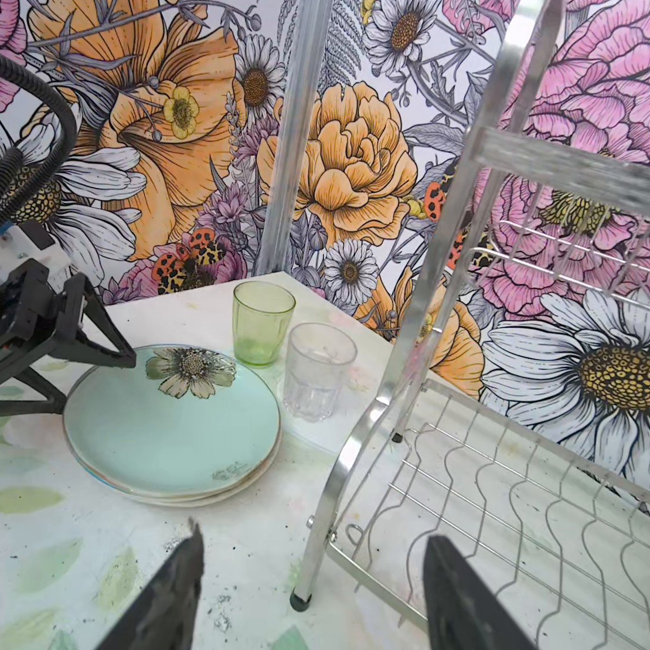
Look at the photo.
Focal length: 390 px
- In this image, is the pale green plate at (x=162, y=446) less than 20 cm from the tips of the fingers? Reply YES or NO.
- NO
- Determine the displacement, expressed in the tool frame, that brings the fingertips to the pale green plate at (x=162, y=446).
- left by 14.0 cm, down by 17.1 cm and forward by 23.1 cm
